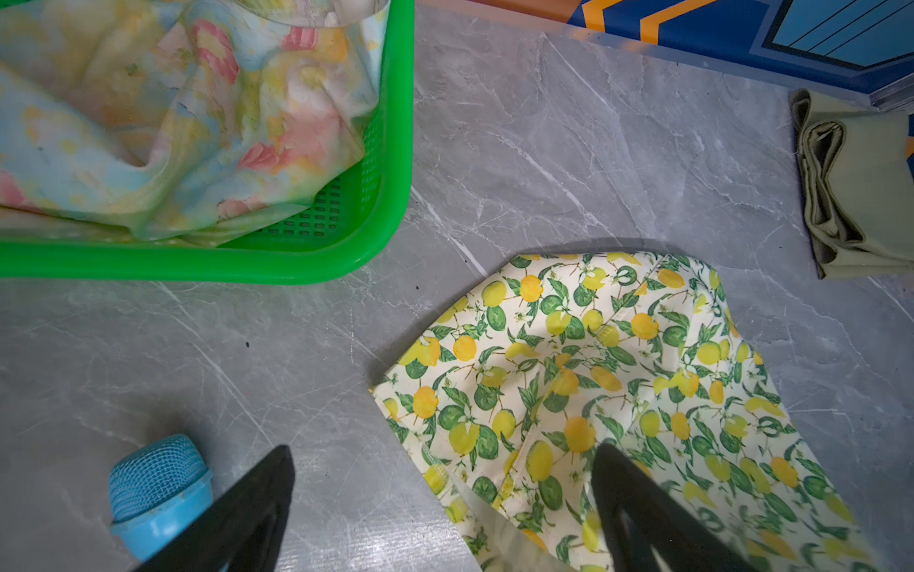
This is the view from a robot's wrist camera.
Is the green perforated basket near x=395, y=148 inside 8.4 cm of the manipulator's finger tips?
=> No.
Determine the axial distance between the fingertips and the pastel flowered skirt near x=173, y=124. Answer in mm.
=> 144 mm.
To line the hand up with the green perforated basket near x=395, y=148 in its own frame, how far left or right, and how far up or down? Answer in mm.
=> 31 mm left / 67 mm up.
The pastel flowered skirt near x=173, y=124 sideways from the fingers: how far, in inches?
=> 6.3 in left.
